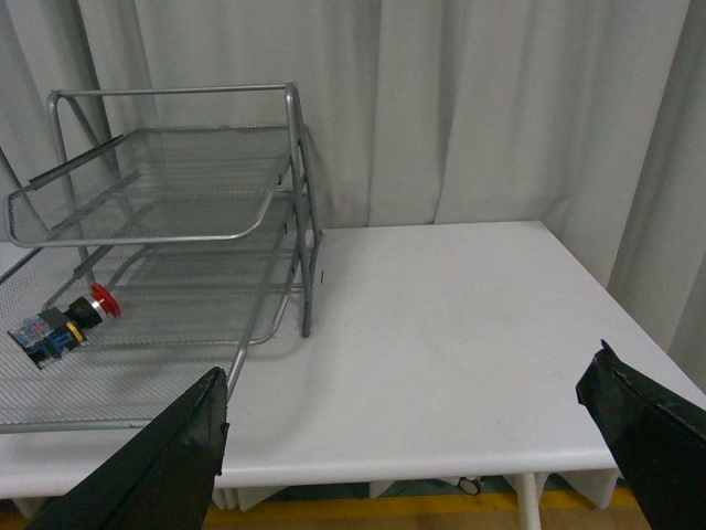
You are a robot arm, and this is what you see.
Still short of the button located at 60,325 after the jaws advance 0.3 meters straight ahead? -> No.
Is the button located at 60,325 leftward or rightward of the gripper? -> Left.
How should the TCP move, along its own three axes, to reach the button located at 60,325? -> 0.263 meters left, 0.160 meters down and 0.226 meters forward.
